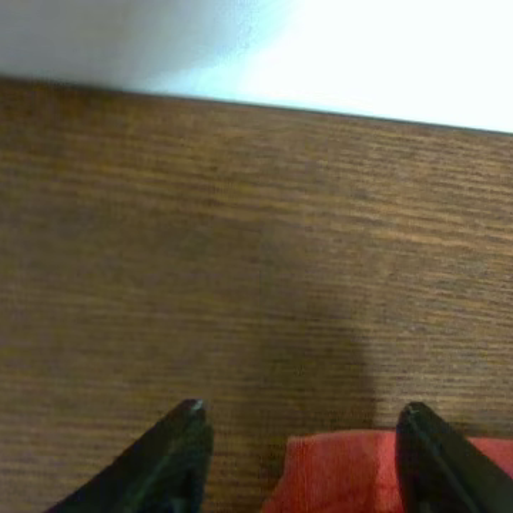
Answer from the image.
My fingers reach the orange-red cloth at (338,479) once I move 9 mm to the right, 16 mm down and 0 mm forward.
